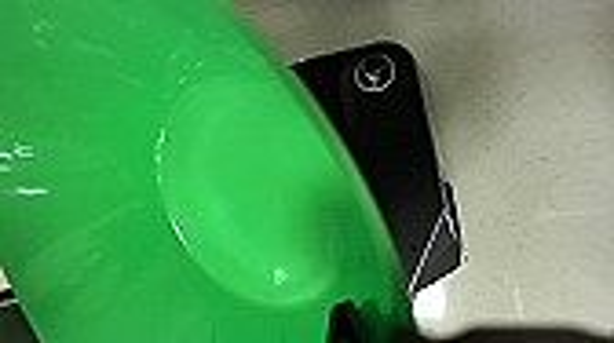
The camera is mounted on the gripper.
- the green bowl located at <184, 184> depth: 169 millimetres
- the surface at <392, 315> observed depth: 94 millimetres
- the surface at <312, 151> camera range: 142 millimetres
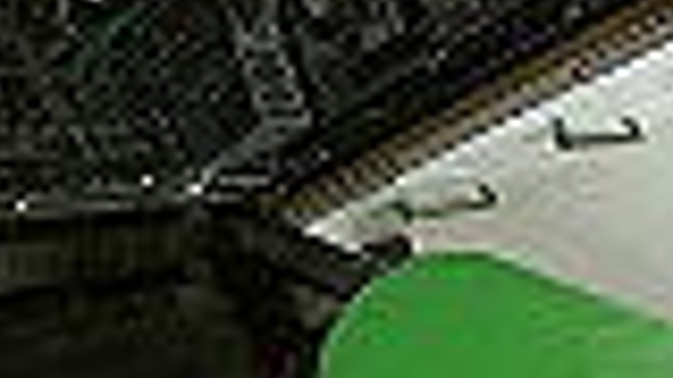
- the dishwasher located at <155, 121> depth: 971 millimetres
- the surface at <517, 4> observed depth: 784 millimetres
- the surface at <214, 239> camera range: 943 millimetres
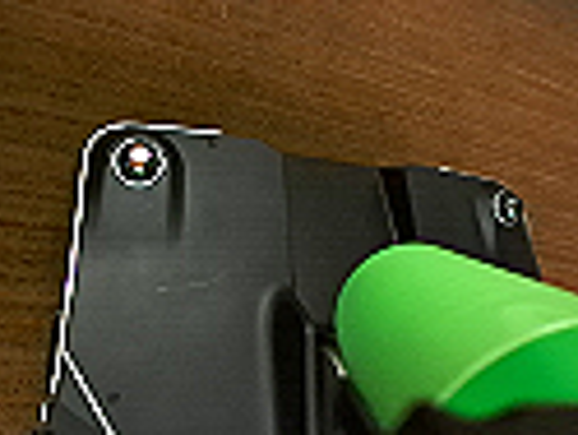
- the green cup-like cylinder located at <501, 335> depth: 111 millimetres
- the surface at <298, 205> observed depth: 563 millimetres
- the surface at <67, 261> camera range: 444 millimetres
